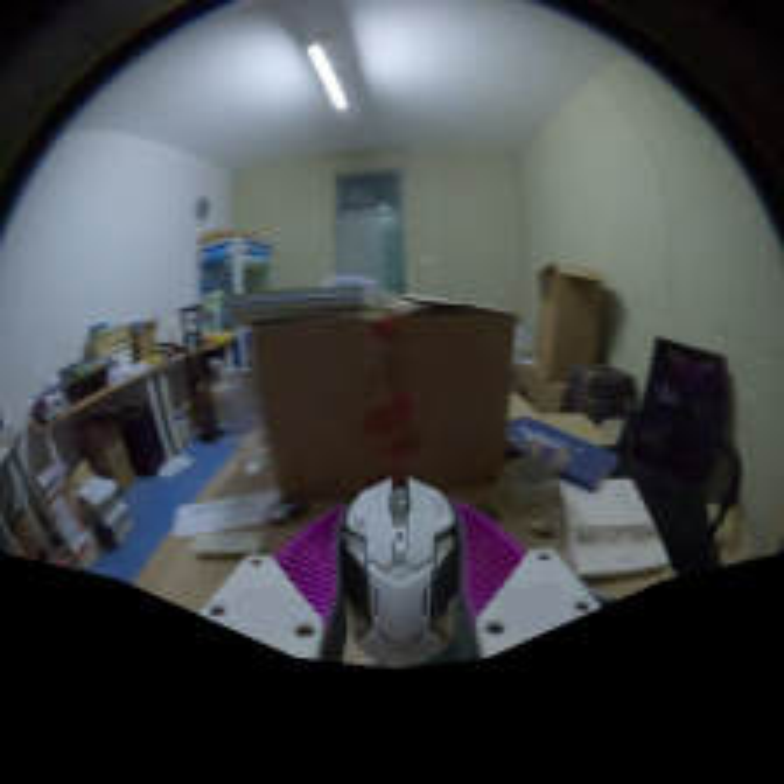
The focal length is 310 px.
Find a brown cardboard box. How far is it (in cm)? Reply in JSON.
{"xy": [348, 404], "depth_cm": 45.8}
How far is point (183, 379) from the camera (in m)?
2.456
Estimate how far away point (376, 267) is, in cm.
348.6
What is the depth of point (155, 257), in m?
2.107
